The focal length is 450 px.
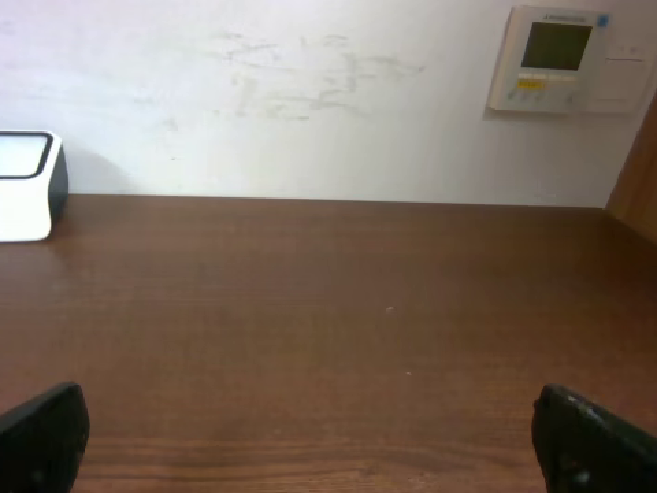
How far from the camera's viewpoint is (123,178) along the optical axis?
1.931ft

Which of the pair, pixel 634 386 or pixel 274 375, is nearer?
pixel 274 375

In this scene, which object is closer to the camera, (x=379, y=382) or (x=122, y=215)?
(x=379, y=382)

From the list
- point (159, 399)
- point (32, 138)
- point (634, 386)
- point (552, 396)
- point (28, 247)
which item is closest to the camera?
point (552, 396)

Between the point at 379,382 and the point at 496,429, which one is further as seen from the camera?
the point at 379,382

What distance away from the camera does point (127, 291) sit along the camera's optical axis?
16.01 inches

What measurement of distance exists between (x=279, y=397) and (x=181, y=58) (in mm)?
426

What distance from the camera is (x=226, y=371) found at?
333 millimetres

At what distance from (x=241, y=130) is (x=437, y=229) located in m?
0.292

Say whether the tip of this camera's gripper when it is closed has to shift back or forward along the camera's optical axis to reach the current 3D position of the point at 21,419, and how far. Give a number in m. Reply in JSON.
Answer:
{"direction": "back", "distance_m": 0.023}

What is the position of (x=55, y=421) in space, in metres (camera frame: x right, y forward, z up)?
(-0.052, 0.081, -0.033)

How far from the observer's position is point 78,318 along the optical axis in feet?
1.201

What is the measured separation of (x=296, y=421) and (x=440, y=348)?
14.7 cm

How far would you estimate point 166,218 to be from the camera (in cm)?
54.8

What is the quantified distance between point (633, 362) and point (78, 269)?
0.522m

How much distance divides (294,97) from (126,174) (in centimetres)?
24.9

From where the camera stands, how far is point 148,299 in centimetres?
39.9

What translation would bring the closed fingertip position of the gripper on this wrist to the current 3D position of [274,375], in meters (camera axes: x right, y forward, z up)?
(-0.036, 0.239, -0.063)

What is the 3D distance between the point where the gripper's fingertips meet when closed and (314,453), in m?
0.208

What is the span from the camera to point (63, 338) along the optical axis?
1.125 feet

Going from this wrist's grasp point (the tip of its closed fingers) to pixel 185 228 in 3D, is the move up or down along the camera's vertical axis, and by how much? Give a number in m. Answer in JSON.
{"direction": "up", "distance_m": 0.057}

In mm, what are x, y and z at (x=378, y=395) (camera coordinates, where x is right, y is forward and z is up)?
(36, 330, -109)

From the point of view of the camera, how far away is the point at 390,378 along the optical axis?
0.345m

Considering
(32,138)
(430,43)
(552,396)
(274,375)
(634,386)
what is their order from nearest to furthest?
1. (552,396)
2. (274,375)
3. (634,386)
4. (32,138)
5. (430,43)

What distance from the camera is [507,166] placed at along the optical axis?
67.5 cm

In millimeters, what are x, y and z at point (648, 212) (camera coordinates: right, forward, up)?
(470, 673, 49)

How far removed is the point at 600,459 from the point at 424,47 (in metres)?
0.582
